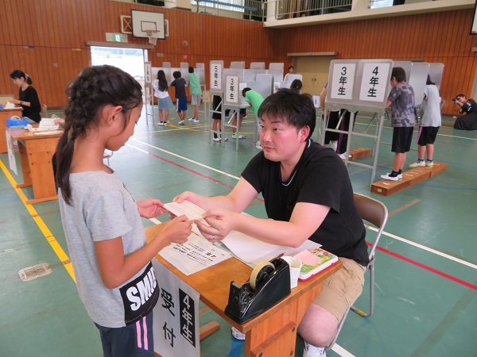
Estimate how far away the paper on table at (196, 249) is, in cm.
140.0
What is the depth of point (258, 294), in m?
1.009
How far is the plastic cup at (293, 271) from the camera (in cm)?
113.7
